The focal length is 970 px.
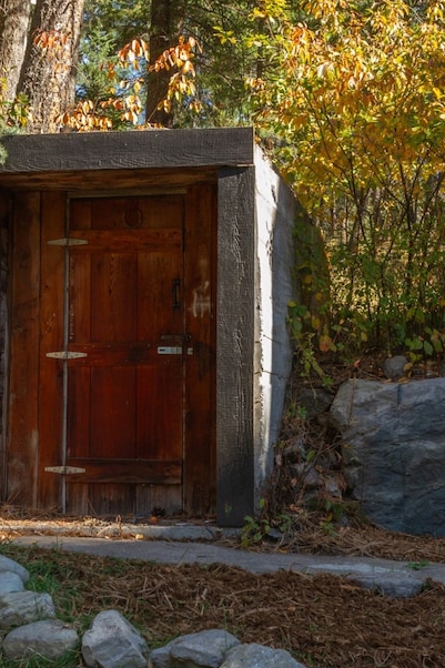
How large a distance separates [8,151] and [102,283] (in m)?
1.06

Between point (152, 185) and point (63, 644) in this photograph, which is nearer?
point (63, 644)

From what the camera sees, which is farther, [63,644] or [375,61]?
[375,61]

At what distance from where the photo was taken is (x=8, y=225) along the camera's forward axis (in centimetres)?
633

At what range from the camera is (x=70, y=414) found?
20.3 ft

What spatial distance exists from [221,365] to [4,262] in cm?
180

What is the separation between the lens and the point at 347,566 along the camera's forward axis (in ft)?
14.4

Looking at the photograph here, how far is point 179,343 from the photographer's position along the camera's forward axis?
6.06 meters

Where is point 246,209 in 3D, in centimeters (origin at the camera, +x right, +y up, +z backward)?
(14, 70, -543)

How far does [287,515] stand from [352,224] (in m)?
2.99

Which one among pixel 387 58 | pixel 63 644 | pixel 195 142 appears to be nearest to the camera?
pixel 63 644

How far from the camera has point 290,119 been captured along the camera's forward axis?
6575 millimetres

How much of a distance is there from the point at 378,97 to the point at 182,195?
4.73 ft

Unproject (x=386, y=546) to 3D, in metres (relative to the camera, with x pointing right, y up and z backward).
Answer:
(0.87, -1.13, -5.18)

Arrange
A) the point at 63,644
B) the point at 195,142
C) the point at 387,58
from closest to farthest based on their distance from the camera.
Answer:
the point at 63,644
the point at 195,142
the point at 387,58

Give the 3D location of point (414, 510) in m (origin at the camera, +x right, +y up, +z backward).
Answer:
(1.13, -1.05, -5.76)

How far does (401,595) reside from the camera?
12.9 ft

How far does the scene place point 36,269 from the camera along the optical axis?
247 inches

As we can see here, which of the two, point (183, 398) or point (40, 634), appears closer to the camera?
point (40, 634)

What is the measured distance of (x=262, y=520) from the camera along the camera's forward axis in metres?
5.35

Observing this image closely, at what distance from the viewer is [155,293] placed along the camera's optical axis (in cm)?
612

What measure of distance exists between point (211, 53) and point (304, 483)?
7.30 m

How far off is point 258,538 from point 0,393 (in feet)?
6.66
